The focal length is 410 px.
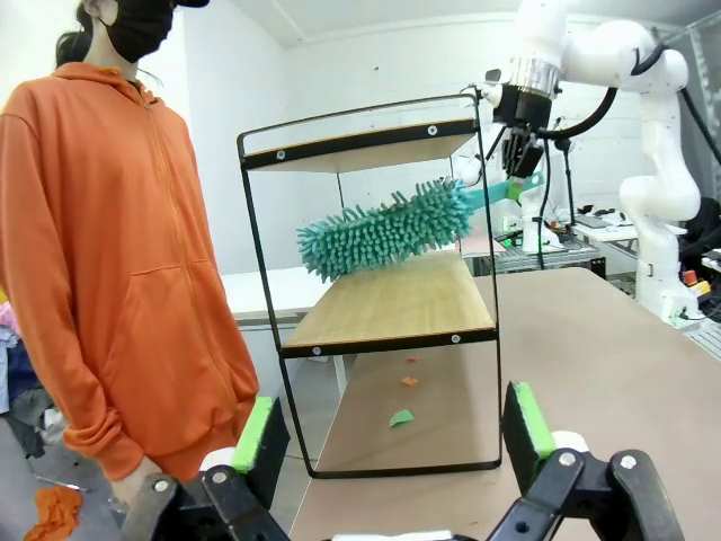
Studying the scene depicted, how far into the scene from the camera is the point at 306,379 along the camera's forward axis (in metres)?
2.445

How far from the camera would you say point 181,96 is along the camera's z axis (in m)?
1.706

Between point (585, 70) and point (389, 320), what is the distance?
551 millimetres

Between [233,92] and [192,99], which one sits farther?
[233,92]

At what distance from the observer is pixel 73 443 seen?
385 mm

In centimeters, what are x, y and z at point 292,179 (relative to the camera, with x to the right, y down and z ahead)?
(-65.2, -94.7, 332.7)

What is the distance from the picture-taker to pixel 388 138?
1.042 feet

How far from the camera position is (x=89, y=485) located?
52.62 inches

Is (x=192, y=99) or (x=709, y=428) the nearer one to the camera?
(x=709, y=428)

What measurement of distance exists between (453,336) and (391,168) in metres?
3.349

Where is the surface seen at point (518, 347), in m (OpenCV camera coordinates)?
(0.254, 0.096, 0.653)

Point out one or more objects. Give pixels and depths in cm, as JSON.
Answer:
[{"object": "shelf", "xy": [394, 310], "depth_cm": 43.0}, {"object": "duster", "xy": [383, 230], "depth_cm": 59.8}]

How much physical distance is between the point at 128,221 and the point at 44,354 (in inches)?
8.05

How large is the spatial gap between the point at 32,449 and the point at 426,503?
1845 mm

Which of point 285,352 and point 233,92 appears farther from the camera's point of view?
point 233,92

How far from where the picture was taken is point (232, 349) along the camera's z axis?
0.656 m

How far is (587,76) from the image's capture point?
56.0 cm

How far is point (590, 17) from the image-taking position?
2.905 metres
